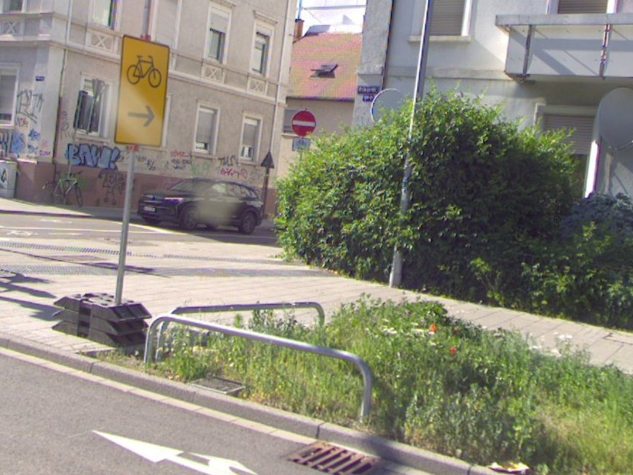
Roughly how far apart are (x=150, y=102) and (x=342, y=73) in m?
38.9

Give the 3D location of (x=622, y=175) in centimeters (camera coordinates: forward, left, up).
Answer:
(1550, -625, 123)

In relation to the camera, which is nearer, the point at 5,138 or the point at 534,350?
the point at 534,350

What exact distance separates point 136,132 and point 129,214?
20832mm

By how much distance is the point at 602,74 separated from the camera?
14680 millimetres

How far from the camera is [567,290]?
1104 cm

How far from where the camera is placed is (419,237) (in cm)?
1211

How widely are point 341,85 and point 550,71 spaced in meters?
28.8

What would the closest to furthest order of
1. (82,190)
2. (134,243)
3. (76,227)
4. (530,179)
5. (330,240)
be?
(530,179), (330,240), (134,243), (76,227), (82,190)

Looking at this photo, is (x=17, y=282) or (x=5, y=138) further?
(x=5, y=138)

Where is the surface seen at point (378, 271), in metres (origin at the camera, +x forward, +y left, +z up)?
(12.78, -1.03, -0.54)

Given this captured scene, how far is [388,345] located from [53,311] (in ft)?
12.0

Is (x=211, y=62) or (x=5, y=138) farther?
(x=211, y=62)

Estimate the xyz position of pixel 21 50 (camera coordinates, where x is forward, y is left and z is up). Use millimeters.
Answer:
(25006, 9937, 6070)

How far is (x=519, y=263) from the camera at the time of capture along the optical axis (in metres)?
11.7

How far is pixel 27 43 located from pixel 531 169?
18.6 metres

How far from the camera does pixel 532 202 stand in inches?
486

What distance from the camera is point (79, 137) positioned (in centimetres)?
2562

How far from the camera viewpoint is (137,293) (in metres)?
9.43

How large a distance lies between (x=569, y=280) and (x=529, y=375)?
5.04m

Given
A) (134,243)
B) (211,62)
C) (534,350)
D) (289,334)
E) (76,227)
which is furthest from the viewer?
(211,62)

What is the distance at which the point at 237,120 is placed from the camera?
32.3 meters

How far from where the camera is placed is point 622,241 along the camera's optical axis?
1149 centimetres
